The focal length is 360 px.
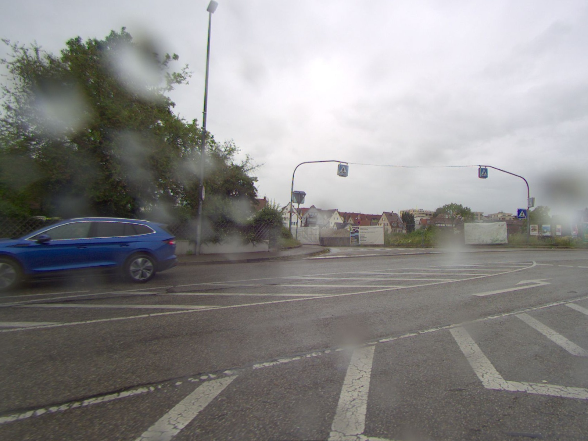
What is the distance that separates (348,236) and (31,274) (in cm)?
2977

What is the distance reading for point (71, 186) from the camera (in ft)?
46.3

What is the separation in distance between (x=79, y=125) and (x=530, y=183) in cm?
3222

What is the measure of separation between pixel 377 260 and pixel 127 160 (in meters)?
10.1

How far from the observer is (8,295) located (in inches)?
300

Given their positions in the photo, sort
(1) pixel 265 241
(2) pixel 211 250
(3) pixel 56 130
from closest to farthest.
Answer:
(3) pixel 56 130
(2) pixel 211 250
(1) pixel 265 241

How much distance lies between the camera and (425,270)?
38.5 ft

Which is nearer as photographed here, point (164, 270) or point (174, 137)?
point (164, 270)

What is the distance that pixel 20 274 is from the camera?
8222 millimetres

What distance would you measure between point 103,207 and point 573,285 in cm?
1908

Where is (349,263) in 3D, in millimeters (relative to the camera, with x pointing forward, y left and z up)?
(13268, -2061, -1529)

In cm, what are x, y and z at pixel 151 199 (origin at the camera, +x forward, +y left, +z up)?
(1552, 595, 85)

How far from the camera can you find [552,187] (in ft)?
94.9

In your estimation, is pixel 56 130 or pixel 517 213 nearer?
pixel 56 130

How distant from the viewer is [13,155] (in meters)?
14.6

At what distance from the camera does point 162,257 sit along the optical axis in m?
9.69

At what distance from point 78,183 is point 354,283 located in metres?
11.3

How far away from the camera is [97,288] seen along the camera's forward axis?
8.51 m

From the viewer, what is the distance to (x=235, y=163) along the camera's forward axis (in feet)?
93.9

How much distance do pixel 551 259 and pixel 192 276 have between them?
50.2 feet

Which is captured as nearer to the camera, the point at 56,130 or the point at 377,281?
the point at 377,281

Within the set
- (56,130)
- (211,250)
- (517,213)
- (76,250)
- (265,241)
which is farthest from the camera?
(517,213)

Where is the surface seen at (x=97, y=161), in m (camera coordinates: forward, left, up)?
(15.09, 7.91, 2.30)
